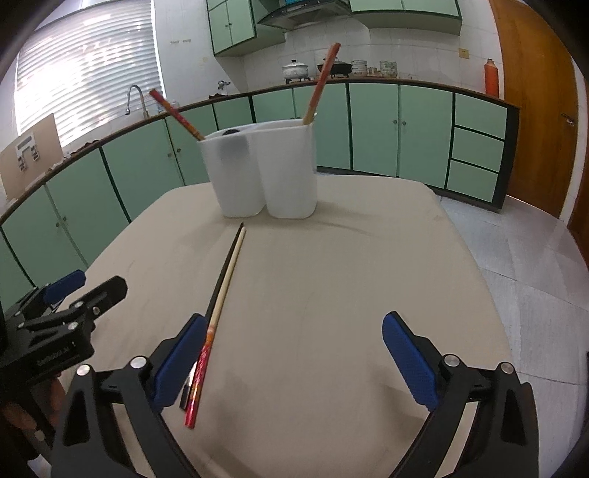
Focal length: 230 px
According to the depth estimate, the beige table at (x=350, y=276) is 21 cm from the camera.
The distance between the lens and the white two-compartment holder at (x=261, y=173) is 27 cm.
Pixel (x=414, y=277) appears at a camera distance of 19 cm.
